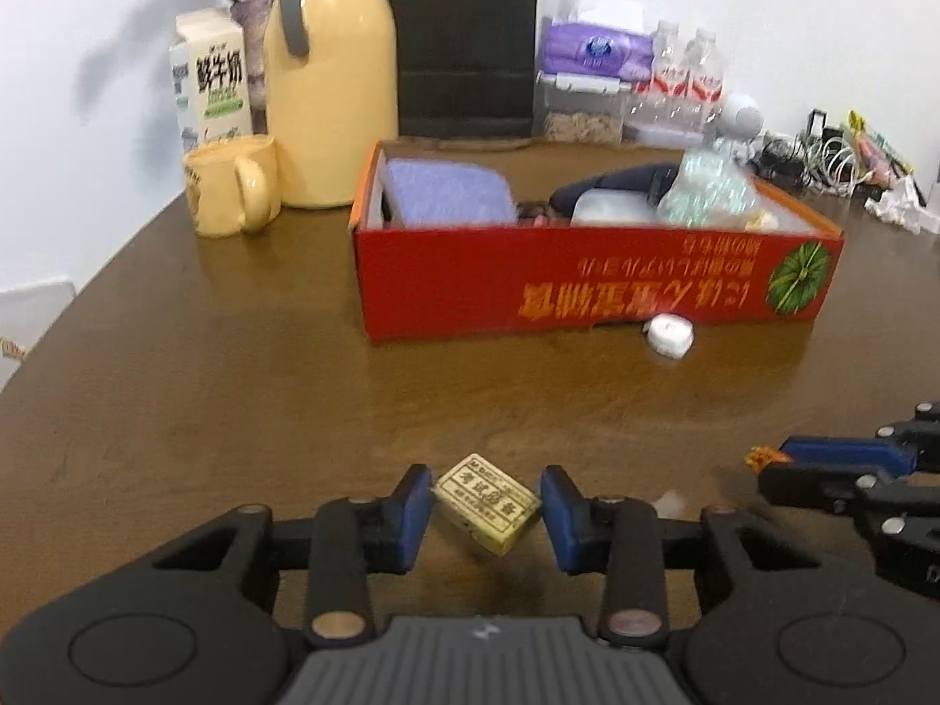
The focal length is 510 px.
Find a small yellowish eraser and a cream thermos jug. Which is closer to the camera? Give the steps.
Small yellowish eraser: at (487, 504), depth ≈ 14.8 cm
Cream thermos jug: at (330, 83), depth ≈ 41.1 cm
Compare the depths: 14.8 < 41.1
Answer: small yellowish eraser
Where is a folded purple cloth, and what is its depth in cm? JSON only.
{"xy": [448, 195], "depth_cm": 34.5}
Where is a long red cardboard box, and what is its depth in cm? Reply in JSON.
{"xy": [594, 287], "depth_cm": 28.2}
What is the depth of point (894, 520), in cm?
11.3
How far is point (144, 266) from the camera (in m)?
0.38
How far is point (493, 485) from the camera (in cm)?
15.3
